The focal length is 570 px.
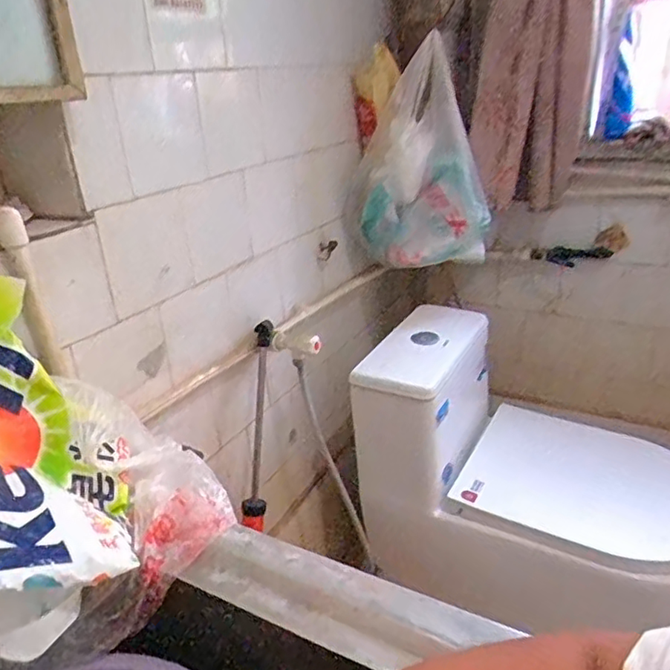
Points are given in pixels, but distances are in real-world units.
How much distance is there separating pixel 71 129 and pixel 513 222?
825mm

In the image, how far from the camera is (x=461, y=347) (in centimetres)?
108.4

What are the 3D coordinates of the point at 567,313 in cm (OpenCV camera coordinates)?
(50.7, -4.8, 125.1)

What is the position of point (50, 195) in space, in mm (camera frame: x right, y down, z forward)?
(-331, -162, 670)

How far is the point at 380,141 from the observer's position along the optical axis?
1003 millimetres

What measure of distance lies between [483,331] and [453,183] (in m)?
0.306

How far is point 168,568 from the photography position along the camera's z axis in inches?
20.31

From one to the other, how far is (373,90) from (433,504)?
0.733 metres

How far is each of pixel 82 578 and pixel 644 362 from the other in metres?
1.229

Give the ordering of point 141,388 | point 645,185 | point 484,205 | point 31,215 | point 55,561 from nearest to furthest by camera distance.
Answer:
point 55,561 → point 31,215 → point 141,388 → point 484,205 → point 645,185

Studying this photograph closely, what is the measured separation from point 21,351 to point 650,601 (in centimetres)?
95.7

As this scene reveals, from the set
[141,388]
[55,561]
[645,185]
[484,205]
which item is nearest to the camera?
[55,561]

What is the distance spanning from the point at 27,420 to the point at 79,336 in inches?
6.39

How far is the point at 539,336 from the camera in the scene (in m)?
1.325

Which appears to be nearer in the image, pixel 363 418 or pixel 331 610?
pixel 331 610

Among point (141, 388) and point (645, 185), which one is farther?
point (645, 185)

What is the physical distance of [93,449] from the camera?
54.2cm

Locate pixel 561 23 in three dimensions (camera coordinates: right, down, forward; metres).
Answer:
(0.316, -0.434, 0.801)

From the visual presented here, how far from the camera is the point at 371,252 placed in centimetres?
111.0

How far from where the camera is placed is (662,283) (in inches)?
47.77

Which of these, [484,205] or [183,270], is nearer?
[183,270]

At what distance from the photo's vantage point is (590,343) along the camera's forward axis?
130.1 centimetres

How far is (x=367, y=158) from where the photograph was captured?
3.353 ft
